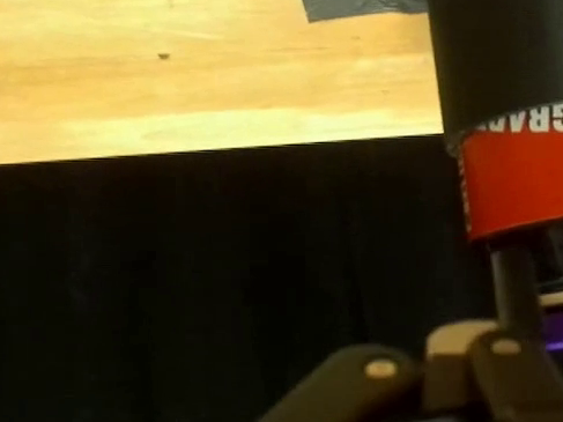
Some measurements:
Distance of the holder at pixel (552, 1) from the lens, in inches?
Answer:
9.3 inches
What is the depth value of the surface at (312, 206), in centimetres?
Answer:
75.2 centimetres
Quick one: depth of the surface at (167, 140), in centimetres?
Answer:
47.9 centimetres
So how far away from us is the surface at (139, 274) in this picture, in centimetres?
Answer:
73.3 centimetres
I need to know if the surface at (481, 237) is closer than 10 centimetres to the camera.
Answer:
no
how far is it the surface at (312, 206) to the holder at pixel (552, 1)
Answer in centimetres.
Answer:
52.1 centimetres
